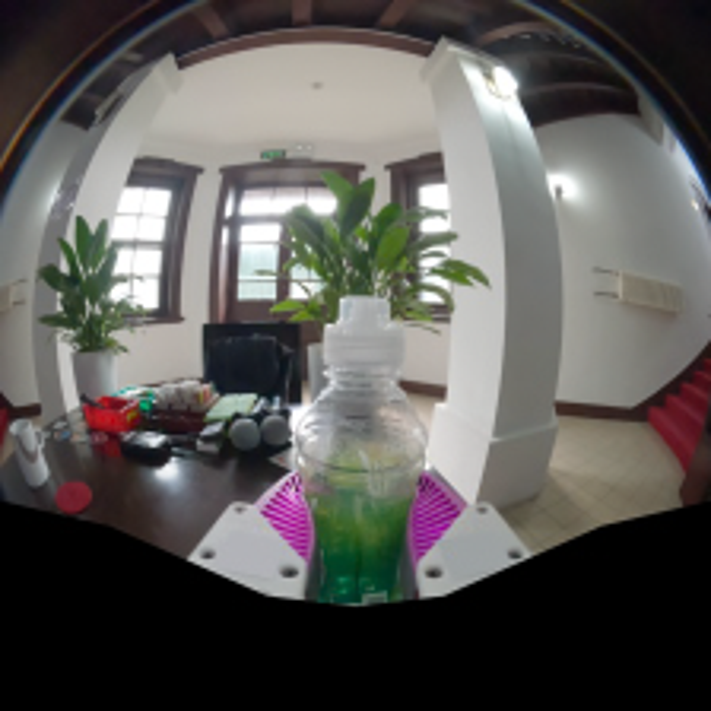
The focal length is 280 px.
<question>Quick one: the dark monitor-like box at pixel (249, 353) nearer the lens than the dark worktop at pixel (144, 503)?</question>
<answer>No.</answer>
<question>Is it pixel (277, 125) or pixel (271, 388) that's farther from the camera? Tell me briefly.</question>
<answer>Pixel (277, 125).</answer>
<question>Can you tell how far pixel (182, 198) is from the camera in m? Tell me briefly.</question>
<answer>Its depth is about 2.61 m.</answer>
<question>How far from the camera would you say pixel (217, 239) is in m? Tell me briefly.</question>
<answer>I'd estimate 2.90 m.</answer>
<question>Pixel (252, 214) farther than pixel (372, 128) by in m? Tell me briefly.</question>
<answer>Around 0.61 m deeper.</answer>
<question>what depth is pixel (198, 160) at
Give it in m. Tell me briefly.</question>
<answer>2.59 m from the camera.</answer>
